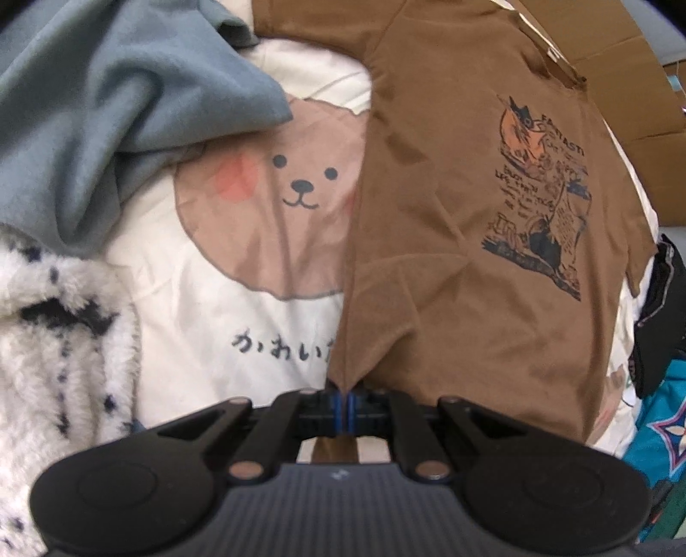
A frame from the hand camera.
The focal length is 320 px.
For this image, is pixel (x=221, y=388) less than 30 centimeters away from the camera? Yes.
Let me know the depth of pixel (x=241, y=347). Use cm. 23 centimeters.
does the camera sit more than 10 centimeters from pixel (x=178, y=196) Yes.
